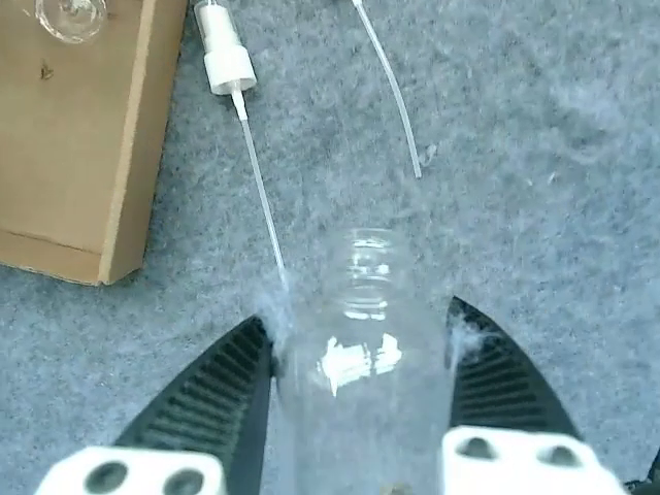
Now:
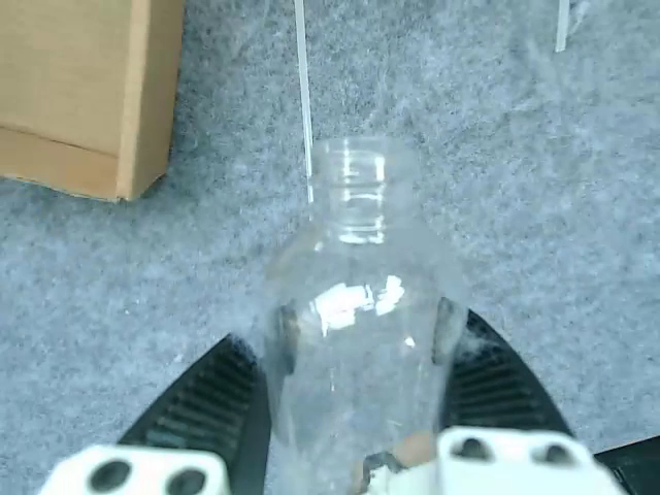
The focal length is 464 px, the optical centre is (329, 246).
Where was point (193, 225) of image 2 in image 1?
[160, 308]
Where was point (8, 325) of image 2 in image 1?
[3, 398]
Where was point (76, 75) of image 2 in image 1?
[82, 198]
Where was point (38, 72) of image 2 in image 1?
[54, 196]
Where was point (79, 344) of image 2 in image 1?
[60, 416]
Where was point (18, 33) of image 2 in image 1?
[43, 170]
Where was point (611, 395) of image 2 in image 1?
hidden
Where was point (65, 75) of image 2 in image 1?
[73, 198]
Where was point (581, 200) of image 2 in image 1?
[454, 283]
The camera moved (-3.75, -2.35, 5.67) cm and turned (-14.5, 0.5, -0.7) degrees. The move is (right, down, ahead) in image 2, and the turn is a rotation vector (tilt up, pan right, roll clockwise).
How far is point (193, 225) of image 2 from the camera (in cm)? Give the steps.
Same point in image 1: (160, 308)
Lens distortion: small
Corrected for the turn = (160, 308) rotated by (14.5, -0.5, 0.7) degrees = (156, 188)
Shift in x = 156 − 193 = -37 px
Pixels from centre = 156 − 329 = -173 px
Depth = (focal length × move right − pixels from centre × move ahead) / shift = (464 × (-3.75) − (-173) × 5.67) / (-37) = (-1740 − (-980.91)) / (-37) = -759.09 / (-37) = 20.5 cm
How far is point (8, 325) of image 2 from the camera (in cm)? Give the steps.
Same point in image 1: (3, 398)
Lens distortion: small
Corrected for the turn = (3, 398) rotated by (14.5, -0.5, 0.7) degrees = (11, 272)
Shift in y = 272 − 325 = -53 px
Pixels from centre = 272 − 246 = 26 px
Depth = (focal length × move down − pixels from centre × move ahead) / shift = (464 × (-2.35) − 26 × 5.67) / (-53) = (-1090.4 − 147.42) / (-53) = -1237.82 / (-53) = 23.4 cm
